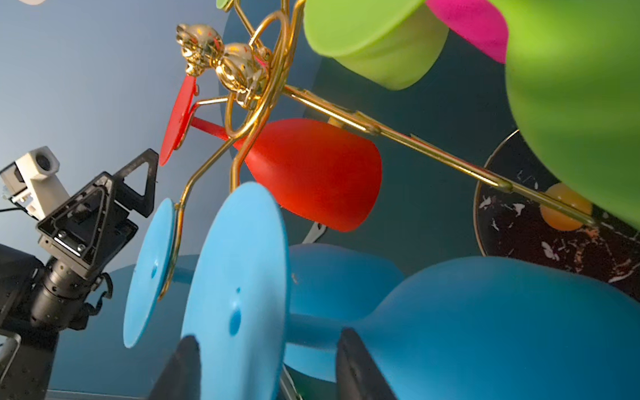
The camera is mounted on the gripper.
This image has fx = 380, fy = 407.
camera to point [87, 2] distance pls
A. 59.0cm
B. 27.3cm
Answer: A
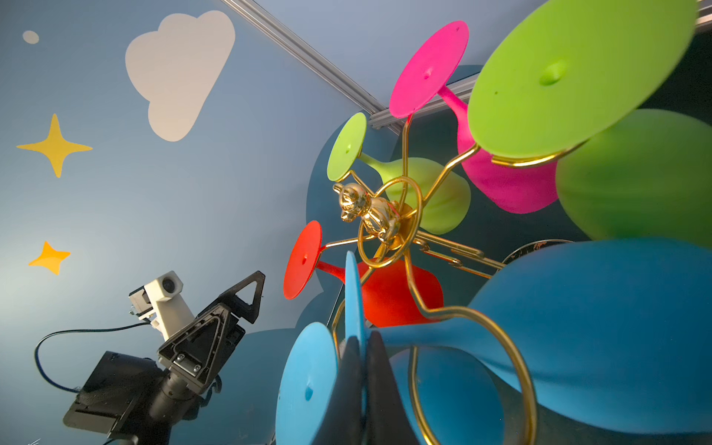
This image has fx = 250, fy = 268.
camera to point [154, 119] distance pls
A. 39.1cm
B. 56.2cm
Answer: B
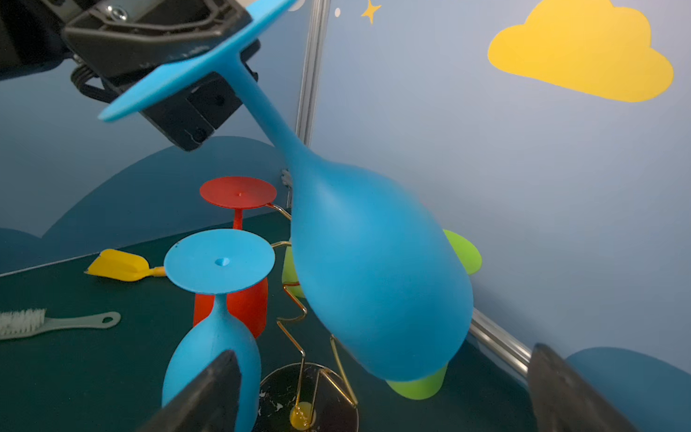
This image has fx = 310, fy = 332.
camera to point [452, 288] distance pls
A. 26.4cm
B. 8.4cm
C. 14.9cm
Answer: C
